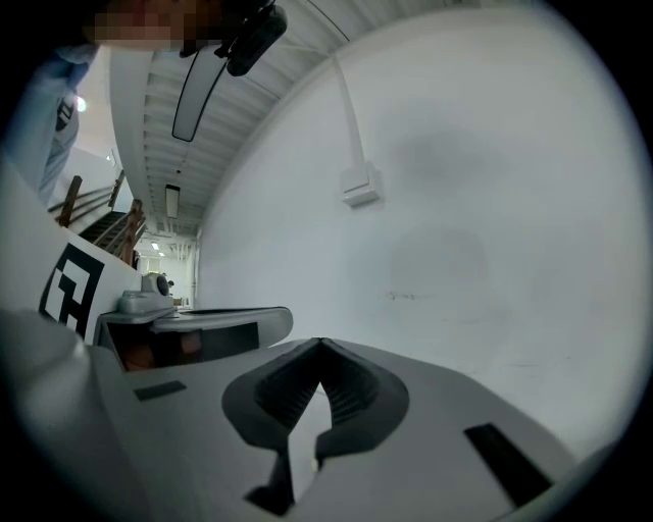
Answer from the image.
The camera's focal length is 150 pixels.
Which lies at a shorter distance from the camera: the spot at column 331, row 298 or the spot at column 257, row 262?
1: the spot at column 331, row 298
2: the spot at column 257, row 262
1
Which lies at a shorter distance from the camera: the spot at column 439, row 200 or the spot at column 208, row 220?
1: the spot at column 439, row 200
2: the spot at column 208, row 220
1
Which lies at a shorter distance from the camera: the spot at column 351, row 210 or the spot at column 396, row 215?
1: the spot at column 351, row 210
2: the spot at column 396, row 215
2
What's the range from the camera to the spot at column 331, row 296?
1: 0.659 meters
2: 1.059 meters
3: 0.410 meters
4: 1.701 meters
3
